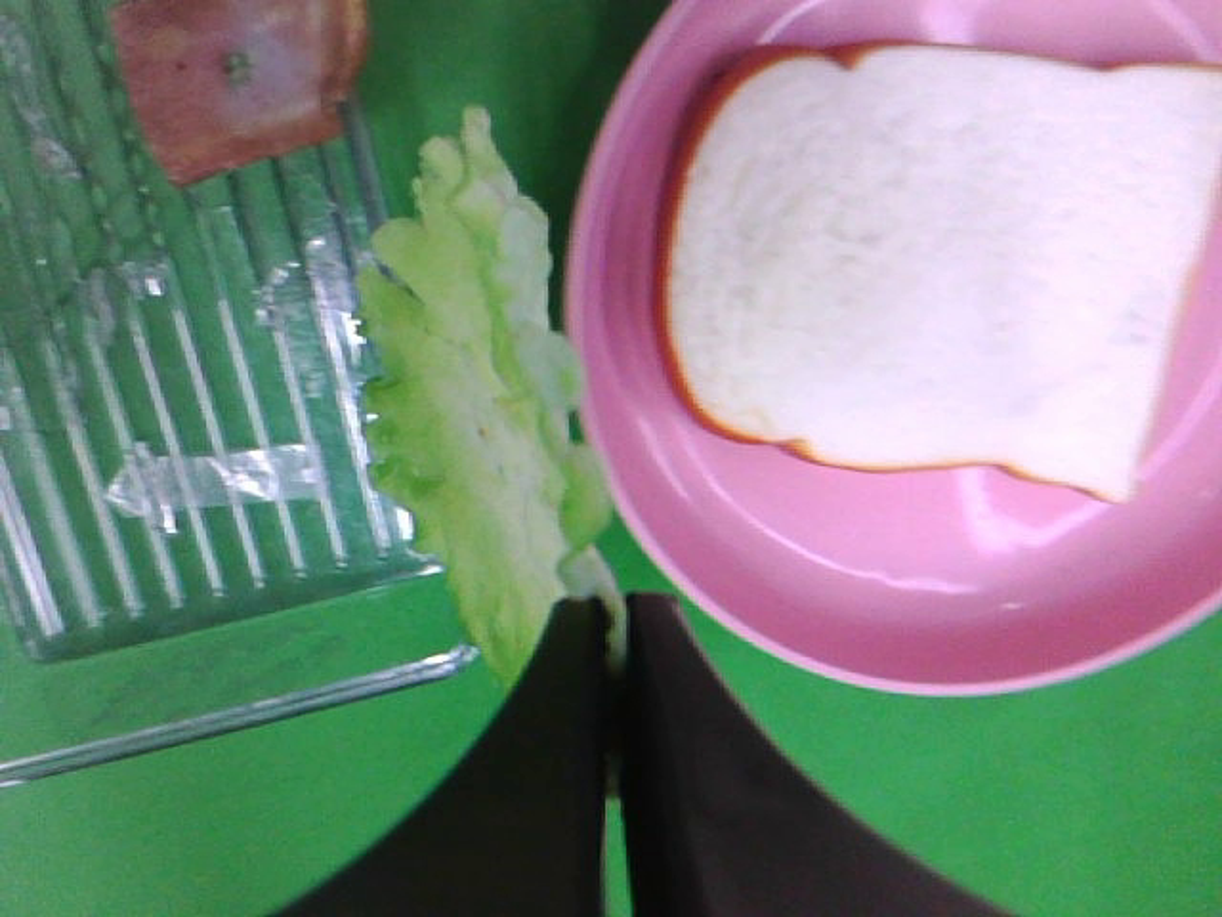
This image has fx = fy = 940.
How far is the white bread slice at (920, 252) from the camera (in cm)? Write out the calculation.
Actual span ~ 12.6 cm
Opposite edges: (667, 220), (1188, 287)
Apparent span = sqrt((1188 - 667)**2 + (287 - 220)**2) = 525 px
Distance = focal length * actual span / apparent span = 940 * 12.6 / 525 = 22.6 cm
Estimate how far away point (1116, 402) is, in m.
0.234
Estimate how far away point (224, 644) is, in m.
0.255
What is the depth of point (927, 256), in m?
0.221
